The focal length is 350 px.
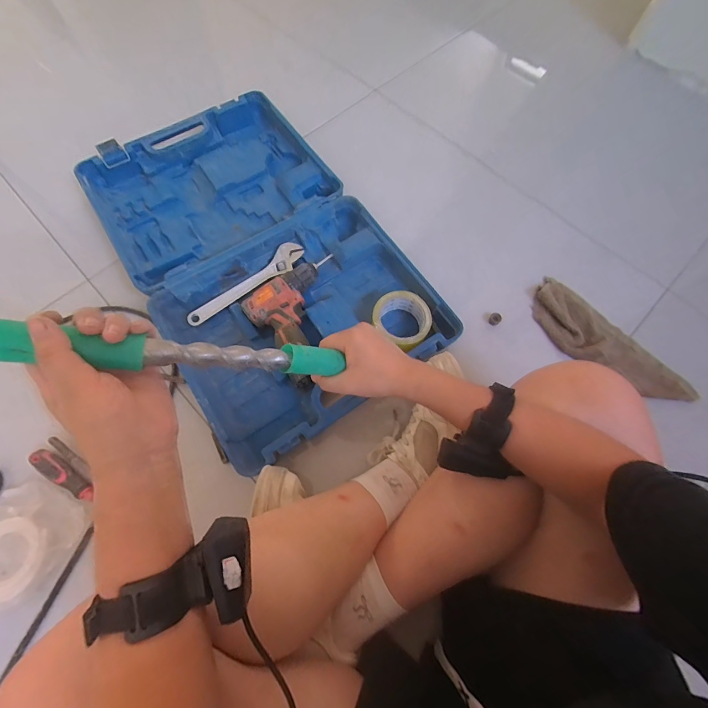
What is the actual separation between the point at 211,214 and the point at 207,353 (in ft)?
1.809

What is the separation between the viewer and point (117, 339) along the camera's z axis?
0.249 metres

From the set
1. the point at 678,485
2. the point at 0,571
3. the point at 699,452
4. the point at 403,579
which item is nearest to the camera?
the point at 678,485

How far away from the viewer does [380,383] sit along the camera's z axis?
36.0 centimetres

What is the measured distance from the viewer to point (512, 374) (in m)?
0.635

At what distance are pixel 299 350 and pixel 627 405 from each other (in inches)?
14.14

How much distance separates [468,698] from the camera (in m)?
0.363

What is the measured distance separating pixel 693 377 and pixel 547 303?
1.729 ft

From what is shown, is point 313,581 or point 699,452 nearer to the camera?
point 313,581

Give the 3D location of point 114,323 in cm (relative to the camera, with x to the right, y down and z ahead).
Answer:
(-17.5, -2.2, 25.2)

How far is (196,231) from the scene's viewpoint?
0.709 meters

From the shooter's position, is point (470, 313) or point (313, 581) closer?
point (313, 581)

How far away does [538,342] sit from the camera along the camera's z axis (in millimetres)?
639

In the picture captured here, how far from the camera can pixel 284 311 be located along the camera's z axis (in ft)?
1.969

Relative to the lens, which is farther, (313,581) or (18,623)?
(18,623)

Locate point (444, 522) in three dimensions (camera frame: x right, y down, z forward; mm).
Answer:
(102, 191, 391)

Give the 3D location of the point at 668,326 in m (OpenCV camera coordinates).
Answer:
(0.710, -0.063, 0.780)

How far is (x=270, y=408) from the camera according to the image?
0.583m

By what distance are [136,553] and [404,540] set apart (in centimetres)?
28.4

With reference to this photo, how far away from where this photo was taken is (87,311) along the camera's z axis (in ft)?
0.825

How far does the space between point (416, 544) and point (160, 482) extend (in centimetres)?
28.8

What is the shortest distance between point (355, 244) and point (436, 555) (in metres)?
0.514

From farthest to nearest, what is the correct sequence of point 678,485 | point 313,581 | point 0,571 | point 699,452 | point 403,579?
point 699,452, point 0,571, point 403,579, point 313,581, point 678,485
